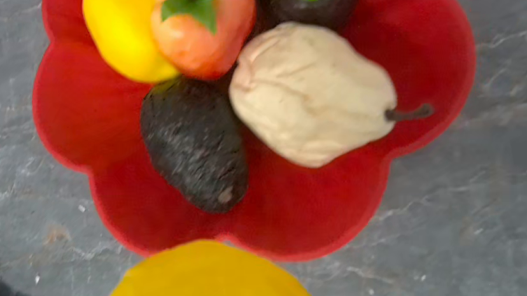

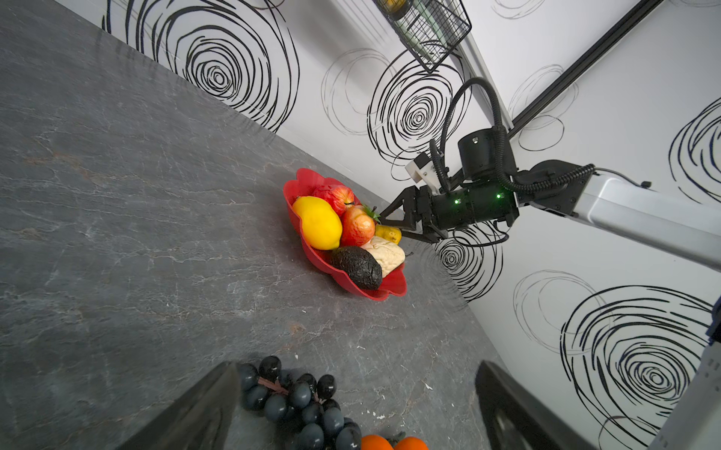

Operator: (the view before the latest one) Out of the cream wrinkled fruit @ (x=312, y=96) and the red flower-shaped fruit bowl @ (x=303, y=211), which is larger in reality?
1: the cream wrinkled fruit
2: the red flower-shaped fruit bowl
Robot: 2: the red flower-shaped fruit bowl
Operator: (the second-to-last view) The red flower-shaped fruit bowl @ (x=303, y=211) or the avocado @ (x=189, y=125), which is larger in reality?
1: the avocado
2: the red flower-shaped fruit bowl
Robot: 2: the red flower-shaped fruit bowl
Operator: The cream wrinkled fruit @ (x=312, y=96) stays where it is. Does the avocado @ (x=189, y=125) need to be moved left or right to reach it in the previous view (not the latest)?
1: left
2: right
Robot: 2: right
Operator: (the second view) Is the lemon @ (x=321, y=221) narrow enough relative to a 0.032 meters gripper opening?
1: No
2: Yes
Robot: 1: No
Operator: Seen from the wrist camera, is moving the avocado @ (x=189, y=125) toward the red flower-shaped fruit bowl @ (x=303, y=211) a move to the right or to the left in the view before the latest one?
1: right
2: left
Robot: 1: right
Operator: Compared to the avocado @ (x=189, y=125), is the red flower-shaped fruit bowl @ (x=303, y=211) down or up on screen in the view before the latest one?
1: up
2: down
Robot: 2: down
